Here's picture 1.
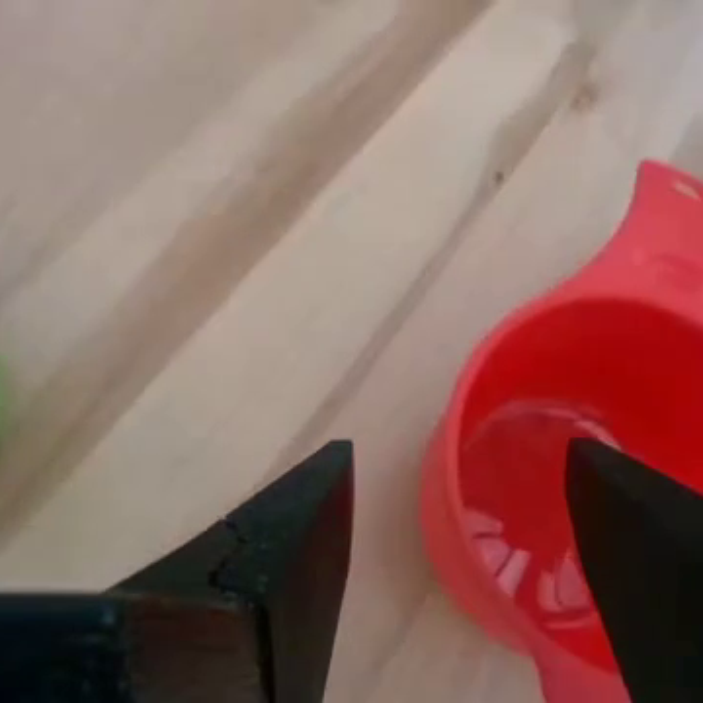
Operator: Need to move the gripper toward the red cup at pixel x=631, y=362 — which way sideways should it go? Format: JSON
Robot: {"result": "right"}
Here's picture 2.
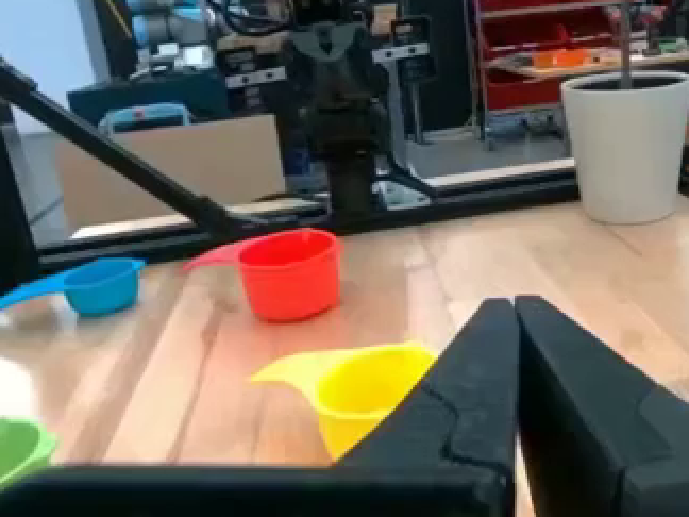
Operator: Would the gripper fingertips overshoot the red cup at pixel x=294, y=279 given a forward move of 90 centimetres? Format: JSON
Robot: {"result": true}
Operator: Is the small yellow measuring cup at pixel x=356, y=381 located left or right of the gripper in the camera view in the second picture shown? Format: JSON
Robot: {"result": "left"}
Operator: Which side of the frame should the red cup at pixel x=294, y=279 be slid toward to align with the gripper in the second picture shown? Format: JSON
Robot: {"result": "right"}
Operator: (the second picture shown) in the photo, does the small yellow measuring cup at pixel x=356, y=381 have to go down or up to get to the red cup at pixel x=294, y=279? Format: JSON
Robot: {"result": "up"}
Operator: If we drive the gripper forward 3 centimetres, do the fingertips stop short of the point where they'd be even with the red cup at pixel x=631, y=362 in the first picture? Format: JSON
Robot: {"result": true}
